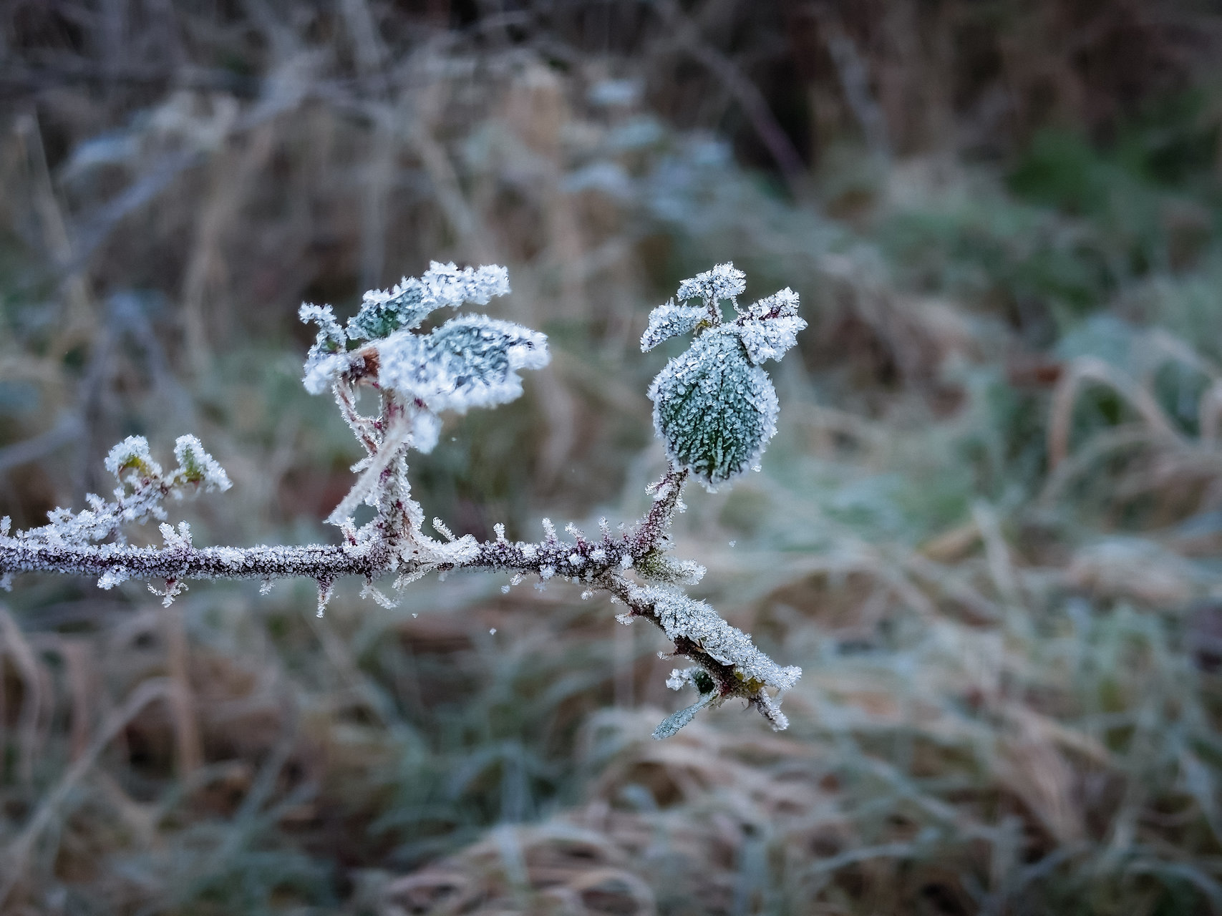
What's the distance from my viewpoint to the frosted leaf located at x=462, y=363 in m?
Answer:
0.230 metres
gripper aperture needed for the frosted leaf located at x=462, y=363 in m?
Answer:
0.017 metres
